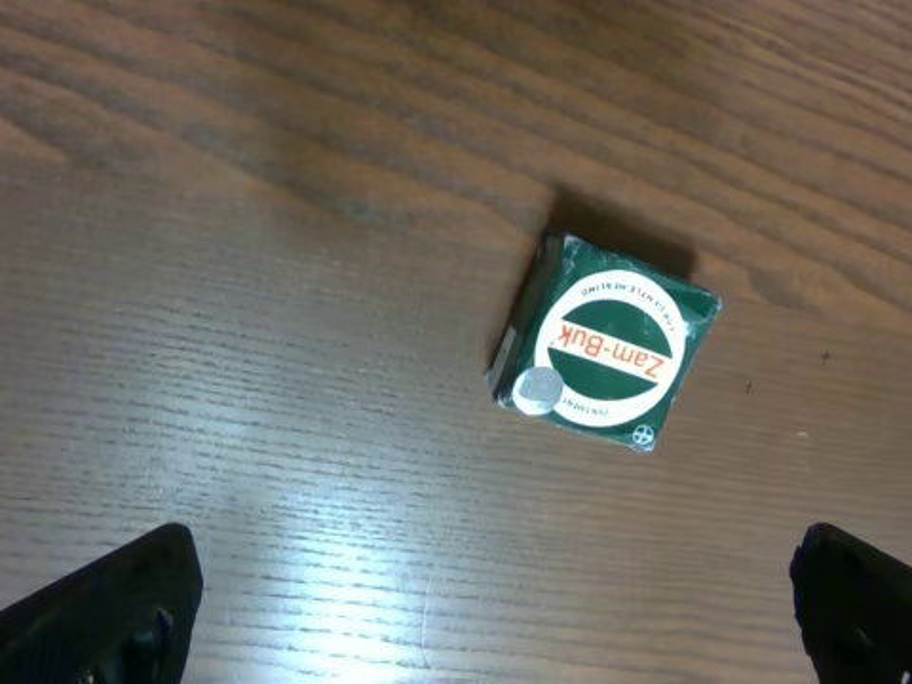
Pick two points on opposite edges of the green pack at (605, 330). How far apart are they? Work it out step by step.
Physical size ≈ 6.2 cm
Edges: (564, 426), (636, 261)
Size in the image = √((636 - 564)² + (426 - 261)²) = 180 px
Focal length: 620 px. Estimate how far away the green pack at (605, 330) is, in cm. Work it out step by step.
Distance = focal length · physical size / size in the image = 620 · 6.2 / 180 = 21.4 cm
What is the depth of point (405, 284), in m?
0.217
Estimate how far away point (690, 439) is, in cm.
25.9
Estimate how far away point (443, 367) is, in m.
0.227
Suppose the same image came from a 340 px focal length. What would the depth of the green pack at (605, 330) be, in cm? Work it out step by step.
Distance = focal length · physical size / size in the image = 340 · 6.2 / 180 = 11.7 cm
